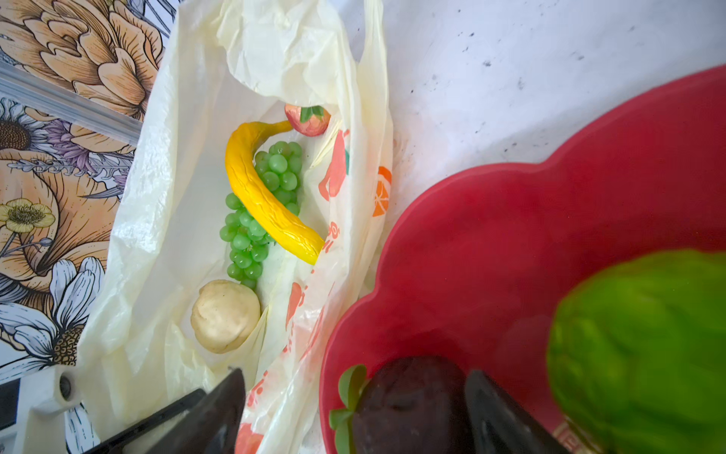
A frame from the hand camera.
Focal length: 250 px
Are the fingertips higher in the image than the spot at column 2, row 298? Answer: No.
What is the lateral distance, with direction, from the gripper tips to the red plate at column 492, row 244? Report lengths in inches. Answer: Right by 2.6 in.
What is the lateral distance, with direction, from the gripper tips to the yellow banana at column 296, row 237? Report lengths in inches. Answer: Left by 2.0 in.
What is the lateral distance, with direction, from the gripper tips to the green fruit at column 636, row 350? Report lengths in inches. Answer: Right by 2.7 in.
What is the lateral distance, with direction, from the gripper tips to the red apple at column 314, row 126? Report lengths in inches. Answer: Left by 1.6 in.
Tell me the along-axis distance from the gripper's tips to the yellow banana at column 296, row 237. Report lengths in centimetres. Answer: Approximately 14.1 cm.
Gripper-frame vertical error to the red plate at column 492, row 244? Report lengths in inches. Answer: Up by 1.2 in.
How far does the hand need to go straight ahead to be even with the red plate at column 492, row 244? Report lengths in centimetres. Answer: Approximately 4.4 cm.
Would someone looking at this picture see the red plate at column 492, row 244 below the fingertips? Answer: No.
